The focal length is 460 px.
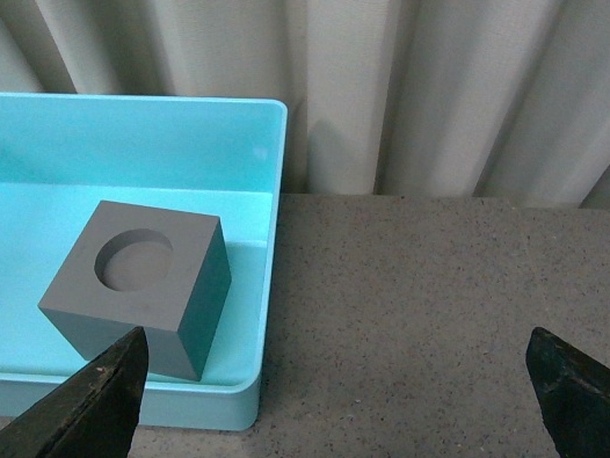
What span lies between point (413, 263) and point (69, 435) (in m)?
0.35

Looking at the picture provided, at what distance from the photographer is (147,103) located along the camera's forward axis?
1.229 feet

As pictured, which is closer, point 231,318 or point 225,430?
point 225,430

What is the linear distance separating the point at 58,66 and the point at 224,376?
28.7 centimetres

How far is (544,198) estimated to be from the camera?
483mm

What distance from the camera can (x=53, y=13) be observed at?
32.1cm

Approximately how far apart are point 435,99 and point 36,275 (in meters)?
0.37

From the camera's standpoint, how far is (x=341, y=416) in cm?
31.3

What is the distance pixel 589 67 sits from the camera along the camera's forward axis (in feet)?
1.26

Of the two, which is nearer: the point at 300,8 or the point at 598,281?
the point at 300,8

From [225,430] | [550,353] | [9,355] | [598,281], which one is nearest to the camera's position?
[550,353]

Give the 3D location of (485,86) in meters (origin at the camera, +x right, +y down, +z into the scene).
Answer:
(0.143, -0.113, 0.371)

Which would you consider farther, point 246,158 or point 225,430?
point 246,158

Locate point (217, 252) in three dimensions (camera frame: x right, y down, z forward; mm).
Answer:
(-62, 16, 325)

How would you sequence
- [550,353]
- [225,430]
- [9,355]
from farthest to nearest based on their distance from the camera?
[9,355] → [225,430] → [550,353]

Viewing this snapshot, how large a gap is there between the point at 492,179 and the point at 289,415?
31.6 cm

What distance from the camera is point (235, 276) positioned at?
0.38 metres

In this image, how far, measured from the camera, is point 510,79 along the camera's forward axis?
360 millimetres

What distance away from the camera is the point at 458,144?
41.9 centimetres

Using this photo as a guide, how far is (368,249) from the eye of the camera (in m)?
0.41

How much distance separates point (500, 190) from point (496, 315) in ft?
0.58

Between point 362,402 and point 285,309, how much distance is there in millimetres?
92

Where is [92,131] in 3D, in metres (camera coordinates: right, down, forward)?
(-0.186, -0.085, 0.397)
